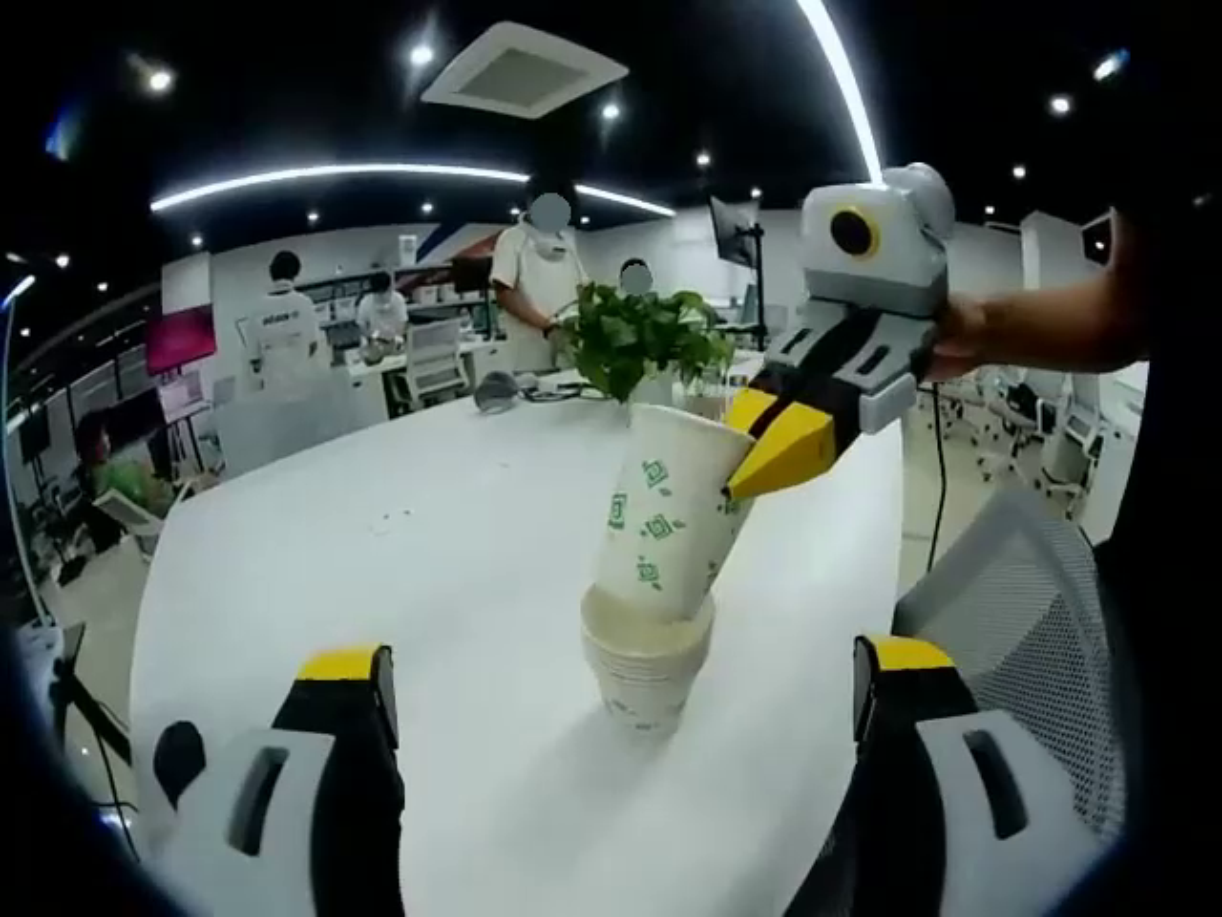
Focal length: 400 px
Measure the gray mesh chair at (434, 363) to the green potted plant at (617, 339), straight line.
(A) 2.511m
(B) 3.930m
A
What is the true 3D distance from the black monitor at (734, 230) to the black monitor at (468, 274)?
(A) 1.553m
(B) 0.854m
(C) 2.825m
C
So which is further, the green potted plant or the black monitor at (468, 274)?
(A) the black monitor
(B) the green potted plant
A
